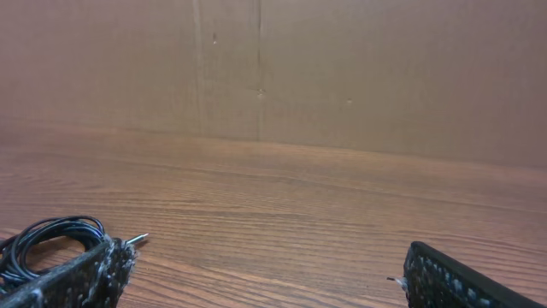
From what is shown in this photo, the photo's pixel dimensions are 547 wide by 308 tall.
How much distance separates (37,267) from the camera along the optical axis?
12.54 inches

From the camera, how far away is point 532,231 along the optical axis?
0.38 metres

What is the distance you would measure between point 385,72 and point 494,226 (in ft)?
1.05

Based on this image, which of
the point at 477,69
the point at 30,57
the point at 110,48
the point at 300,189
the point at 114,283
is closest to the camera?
the point at 114,283

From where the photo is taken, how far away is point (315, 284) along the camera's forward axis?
0.30 meters

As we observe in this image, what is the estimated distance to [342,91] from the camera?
57.8cm

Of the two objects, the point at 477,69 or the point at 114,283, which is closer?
the point at 114,283

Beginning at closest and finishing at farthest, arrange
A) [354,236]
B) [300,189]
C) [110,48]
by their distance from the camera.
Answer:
[354,236] → [300,189] → [110,48]

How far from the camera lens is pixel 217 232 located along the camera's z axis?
1.227ft

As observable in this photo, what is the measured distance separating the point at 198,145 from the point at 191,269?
359 mm

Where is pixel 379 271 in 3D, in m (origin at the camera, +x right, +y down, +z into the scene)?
(0.125, 0.137, 0.317)

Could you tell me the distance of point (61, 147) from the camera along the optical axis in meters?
0.62

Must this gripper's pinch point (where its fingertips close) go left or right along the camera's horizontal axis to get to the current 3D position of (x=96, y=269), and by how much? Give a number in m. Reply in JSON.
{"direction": "left", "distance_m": 0.047}

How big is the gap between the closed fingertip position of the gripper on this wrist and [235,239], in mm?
283

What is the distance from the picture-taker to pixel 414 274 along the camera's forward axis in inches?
3.55

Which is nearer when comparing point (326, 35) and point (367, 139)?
point (326, 35)

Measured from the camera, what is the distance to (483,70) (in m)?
0.51

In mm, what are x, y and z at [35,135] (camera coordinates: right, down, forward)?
(-587, -43, 684)

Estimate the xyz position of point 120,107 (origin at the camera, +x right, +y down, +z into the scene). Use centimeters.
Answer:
(-38.6, -11.7, 70.9)

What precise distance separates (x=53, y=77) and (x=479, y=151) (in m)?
1.03

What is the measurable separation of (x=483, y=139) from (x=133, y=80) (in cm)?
78.7

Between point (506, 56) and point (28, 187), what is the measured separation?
34.15 inches

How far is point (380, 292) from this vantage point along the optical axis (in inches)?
11.51

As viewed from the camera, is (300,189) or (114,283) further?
(300,189)

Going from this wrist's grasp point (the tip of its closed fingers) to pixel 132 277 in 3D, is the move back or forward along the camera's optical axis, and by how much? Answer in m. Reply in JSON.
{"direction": "forward", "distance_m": 0.213}

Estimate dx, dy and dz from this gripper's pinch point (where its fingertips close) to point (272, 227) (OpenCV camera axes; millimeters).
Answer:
(2, 68, 291)

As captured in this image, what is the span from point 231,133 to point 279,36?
0.813ft
